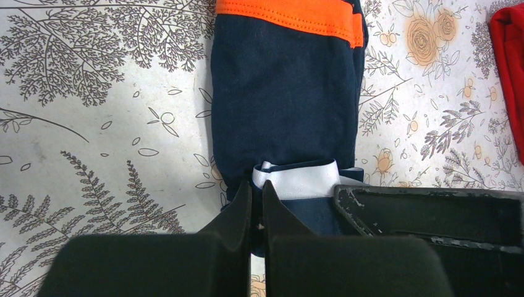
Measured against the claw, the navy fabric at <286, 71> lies right.
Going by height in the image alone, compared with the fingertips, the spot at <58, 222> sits lower.
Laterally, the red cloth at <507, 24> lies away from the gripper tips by 25 cm to the right.
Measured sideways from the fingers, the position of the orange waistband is 4 cm to the right.
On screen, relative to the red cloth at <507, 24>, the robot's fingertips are lower.
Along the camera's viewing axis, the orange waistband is 14 cm out.
